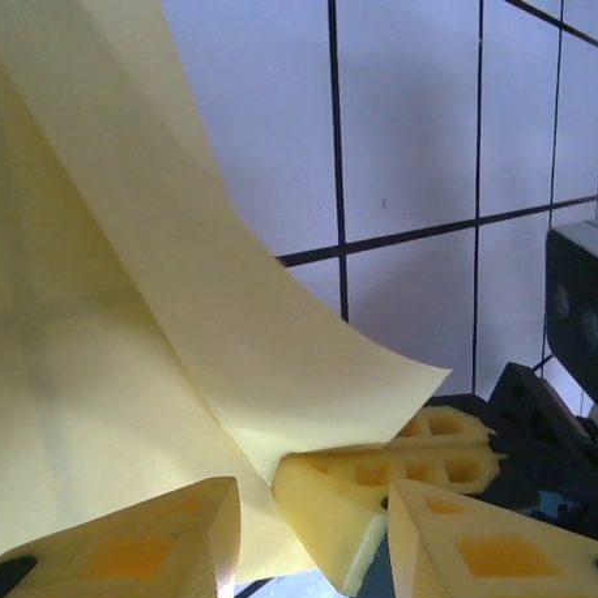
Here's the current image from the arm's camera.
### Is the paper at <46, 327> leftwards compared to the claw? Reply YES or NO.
YES.

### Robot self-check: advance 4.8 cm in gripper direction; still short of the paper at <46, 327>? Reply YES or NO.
NO.

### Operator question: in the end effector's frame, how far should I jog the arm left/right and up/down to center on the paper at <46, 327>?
Left 5.5 cm, up 2.3 cm.

